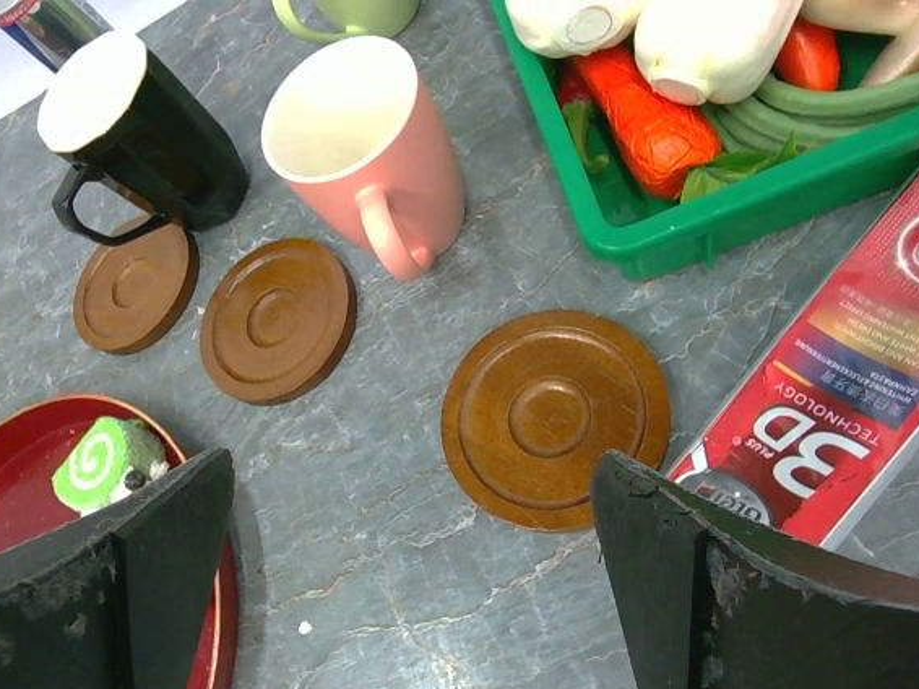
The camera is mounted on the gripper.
Is nudging the black mug @ (119, 117) to the left in the camera frame the way to close the gap between it and the gripper? Format: JSON
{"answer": "no"}
To keep a tool well away from the black mug @ (119, 117), on which side of the pink mug @ (353, 129) should it wait, left or right in the image? Format: JSON
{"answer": "right"}
